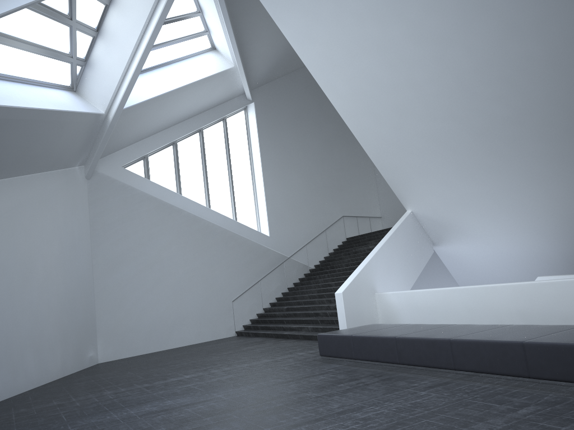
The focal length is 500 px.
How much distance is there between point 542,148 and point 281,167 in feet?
40.6

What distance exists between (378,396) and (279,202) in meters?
15.2

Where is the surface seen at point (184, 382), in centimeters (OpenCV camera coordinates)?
(-195, 320, 949)

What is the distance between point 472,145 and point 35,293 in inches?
440

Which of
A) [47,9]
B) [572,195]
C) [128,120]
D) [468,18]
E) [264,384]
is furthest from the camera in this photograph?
[128,120]

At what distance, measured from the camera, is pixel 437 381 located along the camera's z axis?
7.08 metres

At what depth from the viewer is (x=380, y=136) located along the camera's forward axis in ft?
48.1

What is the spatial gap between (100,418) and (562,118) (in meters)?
10.0

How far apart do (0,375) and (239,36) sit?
40.4ft

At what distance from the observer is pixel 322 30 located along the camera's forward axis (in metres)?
12.1

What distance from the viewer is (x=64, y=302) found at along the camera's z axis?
513 inches

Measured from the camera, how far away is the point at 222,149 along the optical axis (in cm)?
2046

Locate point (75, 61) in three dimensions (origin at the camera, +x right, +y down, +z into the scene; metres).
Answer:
(-5.45, -3.96, 12.83)

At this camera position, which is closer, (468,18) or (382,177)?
(468,18)

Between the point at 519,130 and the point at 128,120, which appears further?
the point at 128,120

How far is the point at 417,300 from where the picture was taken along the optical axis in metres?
12.8

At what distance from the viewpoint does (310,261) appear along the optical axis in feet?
72.7

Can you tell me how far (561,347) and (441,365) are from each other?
1.90 meters

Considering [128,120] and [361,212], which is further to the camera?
[361,212]

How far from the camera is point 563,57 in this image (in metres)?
8.80

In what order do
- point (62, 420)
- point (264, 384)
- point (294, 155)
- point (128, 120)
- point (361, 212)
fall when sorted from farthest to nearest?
point (361, 212) → point (294, 155) → point (128, 120) → point (264, 384) → point (62, 420)

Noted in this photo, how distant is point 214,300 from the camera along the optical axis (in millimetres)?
18034

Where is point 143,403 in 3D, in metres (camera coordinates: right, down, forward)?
(-2.29, 3.02, 7.94)
